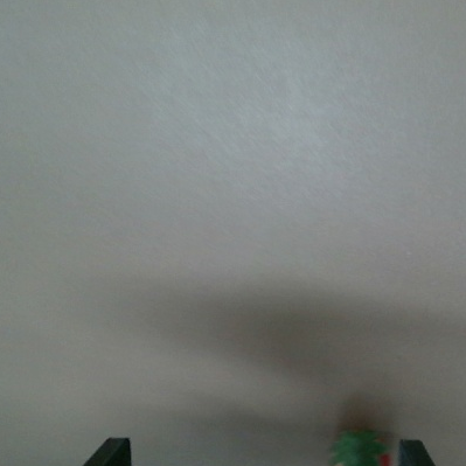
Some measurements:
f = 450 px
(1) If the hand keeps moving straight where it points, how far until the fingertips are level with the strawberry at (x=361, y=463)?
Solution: 0.07 meters.
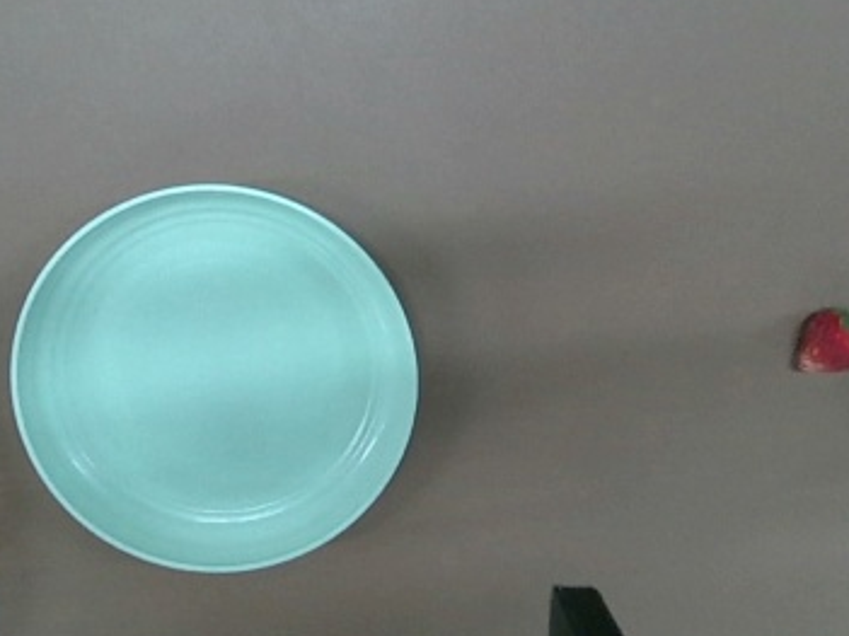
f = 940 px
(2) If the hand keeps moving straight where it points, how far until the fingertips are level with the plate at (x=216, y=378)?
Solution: 0.31 meters.
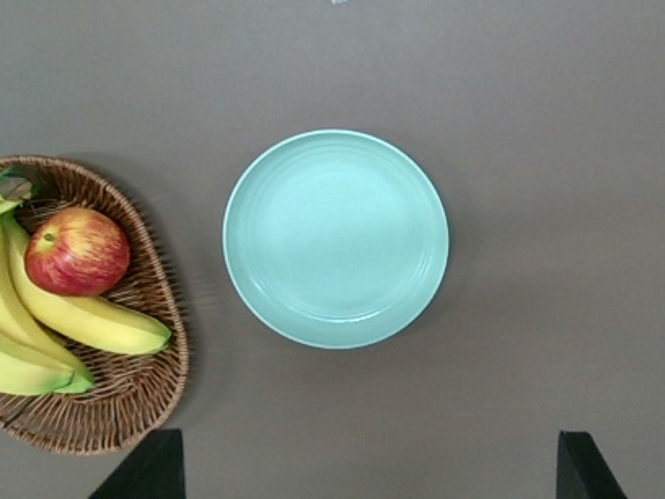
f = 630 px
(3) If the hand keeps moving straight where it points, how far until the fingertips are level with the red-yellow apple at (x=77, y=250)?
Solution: 0.34 meters.
